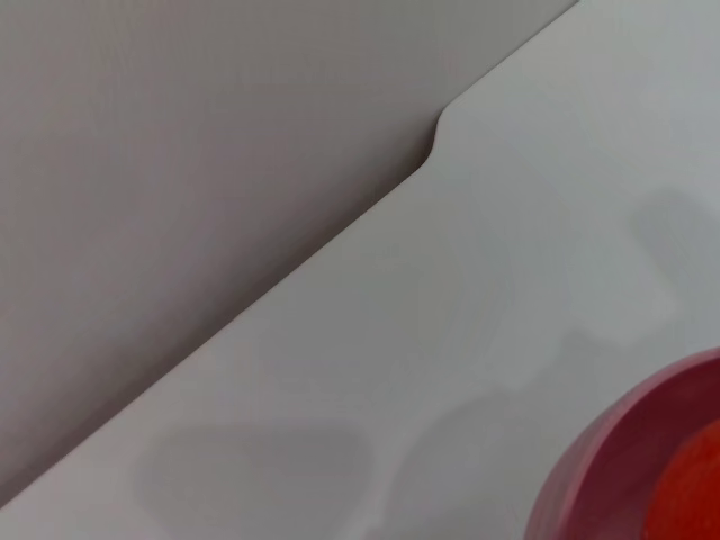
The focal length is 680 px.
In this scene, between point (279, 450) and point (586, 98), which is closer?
point (279, 450)

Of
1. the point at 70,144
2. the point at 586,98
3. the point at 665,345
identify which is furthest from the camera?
the point at 586,98

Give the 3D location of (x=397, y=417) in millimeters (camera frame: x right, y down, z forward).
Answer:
(22, 69, 327)

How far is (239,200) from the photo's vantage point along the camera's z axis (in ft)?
1.149

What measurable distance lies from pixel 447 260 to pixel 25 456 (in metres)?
0.237

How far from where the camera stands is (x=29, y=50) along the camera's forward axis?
0.740ft

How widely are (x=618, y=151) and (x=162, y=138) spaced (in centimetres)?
27.7

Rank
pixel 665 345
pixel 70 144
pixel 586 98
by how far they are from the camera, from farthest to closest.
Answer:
pixel 586 98, pixel 665 345, pixel 70 144

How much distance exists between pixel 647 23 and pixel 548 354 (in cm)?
29.2

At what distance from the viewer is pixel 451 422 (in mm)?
324

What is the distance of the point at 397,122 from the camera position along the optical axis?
42.0 cm

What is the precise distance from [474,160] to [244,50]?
0.178 metres

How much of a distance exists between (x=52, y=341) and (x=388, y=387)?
0.156m

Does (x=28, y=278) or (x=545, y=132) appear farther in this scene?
(x=545, y=132)

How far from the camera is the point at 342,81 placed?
0.359 meters

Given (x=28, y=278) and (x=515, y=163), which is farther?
(x=515, y=163)

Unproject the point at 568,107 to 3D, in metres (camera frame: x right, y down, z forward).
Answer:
(0.140, -0.107, 0.447)

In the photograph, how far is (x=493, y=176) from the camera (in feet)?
1.362

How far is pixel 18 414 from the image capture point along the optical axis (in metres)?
0.320

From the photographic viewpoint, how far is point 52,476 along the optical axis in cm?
31.9

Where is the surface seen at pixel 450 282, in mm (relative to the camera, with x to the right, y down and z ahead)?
(53, 5, 371)

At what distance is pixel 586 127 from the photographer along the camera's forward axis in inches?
17.16

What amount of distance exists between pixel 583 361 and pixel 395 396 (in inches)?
3.73
